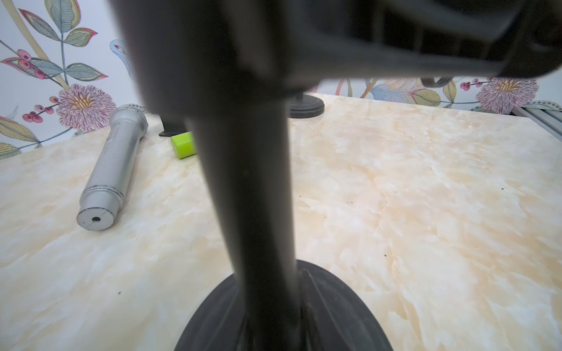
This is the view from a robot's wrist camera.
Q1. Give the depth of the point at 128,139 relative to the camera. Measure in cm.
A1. 26.7 centimeters

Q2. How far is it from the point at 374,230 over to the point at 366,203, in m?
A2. 0.033 meters

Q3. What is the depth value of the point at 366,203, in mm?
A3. 204 millimeters

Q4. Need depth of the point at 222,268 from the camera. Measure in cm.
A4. 15.0 centimeters

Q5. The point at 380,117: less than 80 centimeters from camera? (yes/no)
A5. yes

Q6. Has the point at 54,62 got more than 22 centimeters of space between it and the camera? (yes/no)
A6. yes

